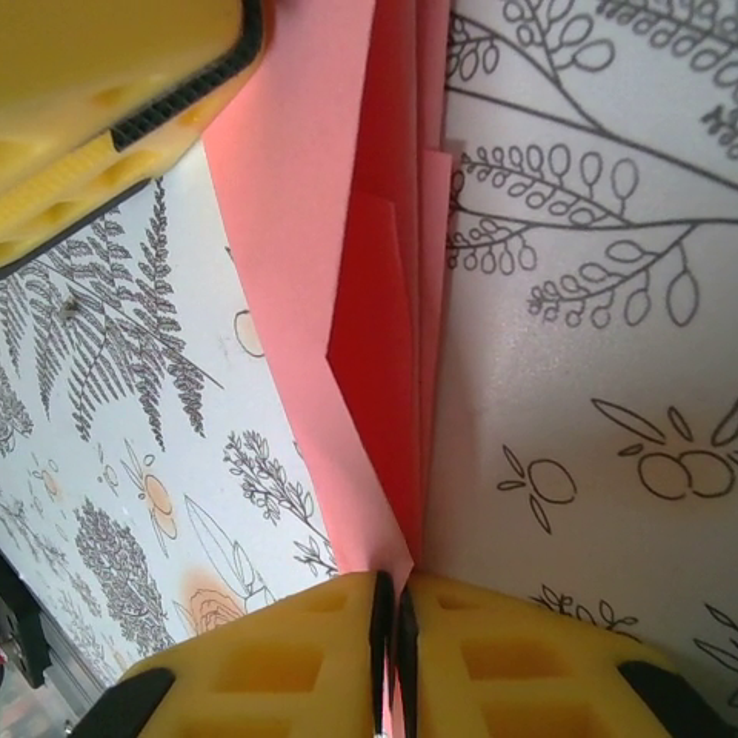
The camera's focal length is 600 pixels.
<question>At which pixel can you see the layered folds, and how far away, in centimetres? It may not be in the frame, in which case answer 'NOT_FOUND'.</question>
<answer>(x=385, y=339), 7 cm</answer>
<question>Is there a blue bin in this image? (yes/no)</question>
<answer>no</answer>
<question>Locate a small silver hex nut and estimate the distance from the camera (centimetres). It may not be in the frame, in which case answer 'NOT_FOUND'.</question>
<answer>NOT_FOUND</answer>
